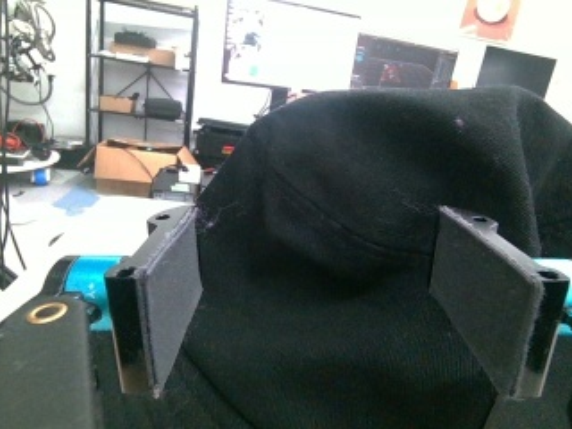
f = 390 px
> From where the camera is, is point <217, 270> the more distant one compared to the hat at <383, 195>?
yes
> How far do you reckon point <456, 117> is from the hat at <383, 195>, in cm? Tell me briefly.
Somewhere around 3.5 cm.
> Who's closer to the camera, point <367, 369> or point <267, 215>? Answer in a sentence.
Point <367, 369> is in front.
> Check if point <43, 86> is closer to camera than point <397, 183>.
no
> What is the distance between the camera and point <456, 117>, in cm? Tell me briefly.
Close to 12.8 cm.
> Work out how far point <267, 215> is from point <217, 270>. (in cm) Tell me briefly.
Around 3.5 cm.
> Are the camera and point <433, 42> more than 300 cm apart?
no
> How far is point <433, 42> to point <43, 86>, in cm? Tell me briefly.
Roughly 259.8 cm.
